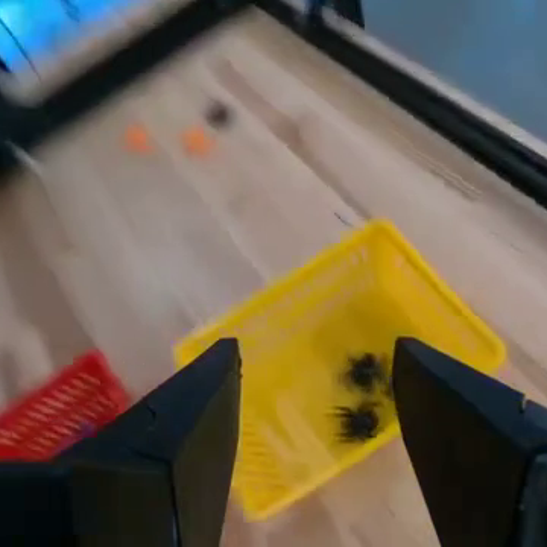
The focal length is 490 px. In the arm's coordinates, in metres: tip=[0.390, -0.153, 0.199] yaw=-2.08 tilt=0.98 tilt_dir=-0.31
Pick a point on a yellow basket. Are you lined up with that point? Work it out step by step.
Yellow basket: at (312, 365)
Spot straight below the gripper: (405, 503)
Gap right in the picture ≈ -0.048 m
Gap up in the picture ≈ 0.086 m
Picture right, in the arm's axes = (cos(yaw), sin(yaw)) = (cos(-2.08), sin(-2.08)) = (-0.487, -0.873)
Picture up, in the arm's axes = (-sin(yaw), cos(yaw)) = (0.873, -0.487)
Move = gap right × picture right + gap up × picture up = -0.048 × (-0.487, -0.873) + 0.086 × (0.873, -0.487) = (0.098, 0.000) m
Goal = tip + move = (0.390, -0.153) + (0.098, 0.000) = (0.488, -0.153) m
Distance to move = √(0.098² + 0.000²) = 0.098 m
Lined up (within 0.02 m)? 0.098 ≥ 0.02, so no
